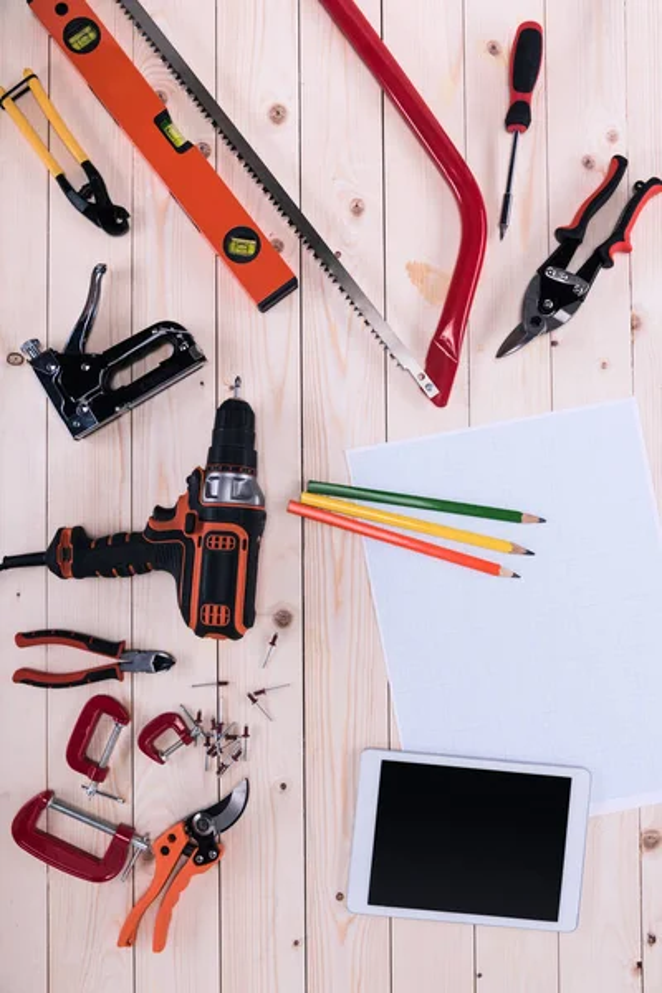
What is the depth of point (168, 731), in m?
1.133
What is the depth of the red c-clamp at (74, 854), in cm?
113.5
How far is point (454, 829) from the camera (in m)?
1.116
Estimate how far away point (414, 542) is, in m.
1.114
